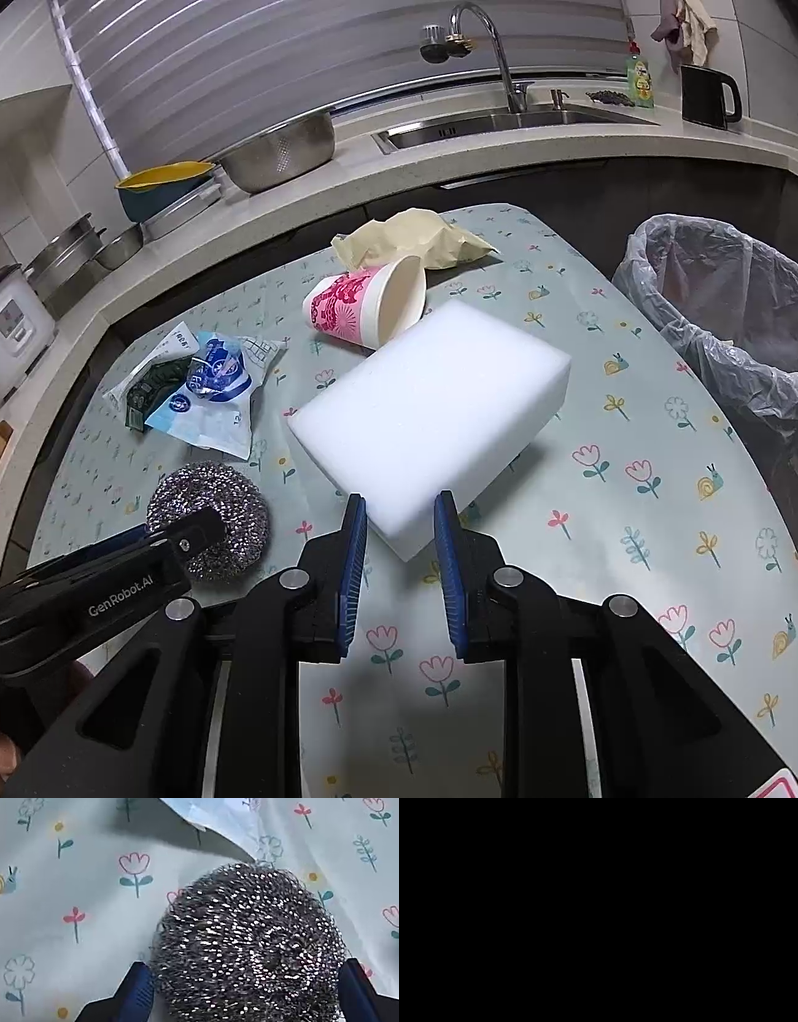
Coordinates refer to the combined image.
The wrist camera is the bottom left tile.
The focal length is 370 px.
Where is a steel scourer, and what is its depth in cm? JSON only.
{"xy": [249, 966], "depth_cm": 11.8}
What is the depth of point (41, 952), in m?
0.145
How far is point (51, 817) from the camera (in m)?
0.182
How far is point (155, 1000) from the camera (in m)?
0.145
